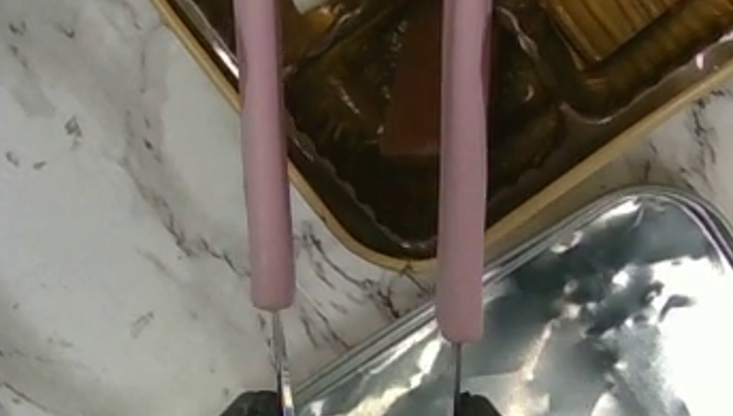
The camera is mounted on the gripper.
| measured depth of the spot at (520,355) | 23.0 centimeters. |
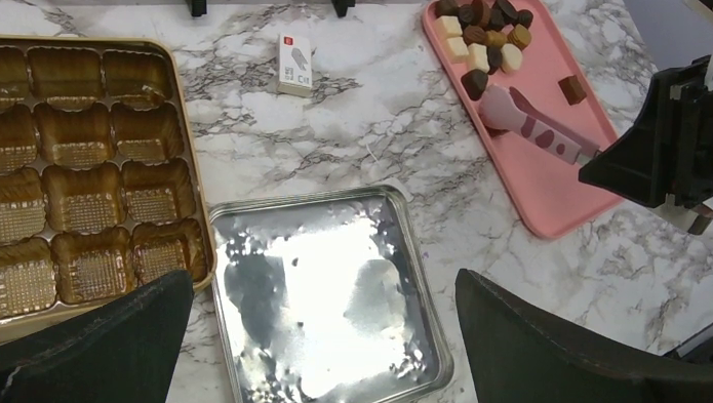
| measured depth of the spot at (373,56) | 47.7 centimeters. |
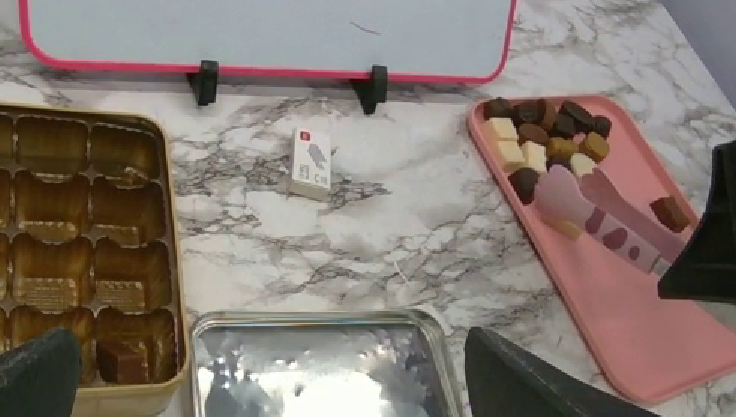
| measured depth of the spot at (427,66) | 59.5 centimeters. |
